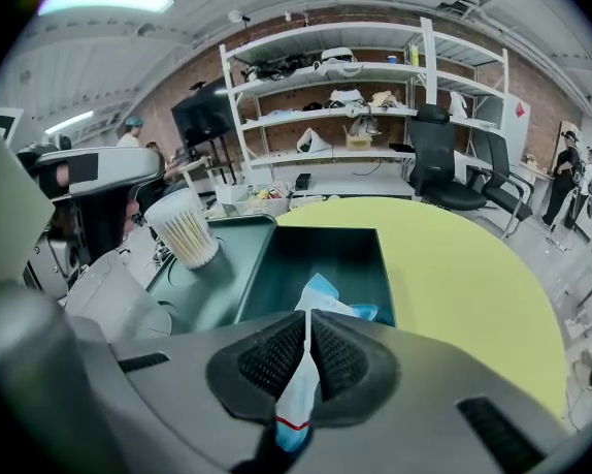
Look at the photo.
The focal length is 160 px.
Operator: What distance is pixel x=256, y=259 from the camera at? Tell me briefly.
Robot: Looking through the camera, pixel x=256, y=259 is about 7.1 in away.
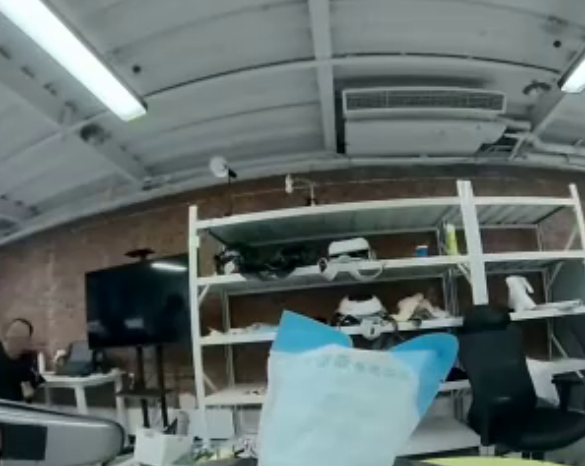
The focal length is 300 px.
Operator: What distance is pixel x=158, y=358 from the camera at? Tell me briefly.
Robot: Looking through the camera, pixel x=158, y=358 is about 98.8 in away.
